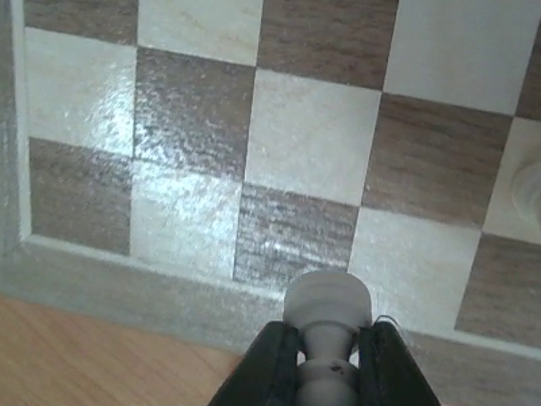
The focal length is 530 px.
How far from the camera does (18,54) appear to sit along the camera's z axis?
14.1cm

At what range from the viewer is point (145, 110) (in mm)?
138

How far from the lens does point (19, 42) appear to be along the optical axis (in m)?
0.140

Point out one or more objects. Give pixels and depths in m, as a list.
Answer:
- pale pawn (327, 306): 0.092 m

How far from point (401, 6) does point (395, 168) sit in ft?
0.125

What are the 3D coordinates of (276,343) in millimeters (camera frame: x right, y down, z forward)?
(1, 21, 84)

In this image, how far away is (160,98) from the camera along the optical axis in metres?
0.136

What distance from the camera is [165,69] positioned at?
13.2 cm

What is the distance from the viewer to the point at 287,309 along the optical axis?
9.8 centimetres

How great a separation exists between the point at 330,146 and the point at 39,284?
0.100 metres

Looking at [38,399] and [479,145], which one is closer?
[479,145]

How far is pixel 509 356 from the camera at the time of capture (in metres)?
0.138

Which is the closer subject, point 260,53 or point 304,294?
point 304,294

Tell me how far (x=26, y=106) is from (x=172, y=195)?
0.150ft

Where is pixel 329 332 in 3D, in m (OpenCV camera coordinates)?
(0.010, 0.021, 0.089)

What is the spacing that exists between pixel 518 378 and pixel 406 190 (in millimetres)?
62

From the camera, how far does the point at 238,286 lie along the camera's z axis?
0.496 ft
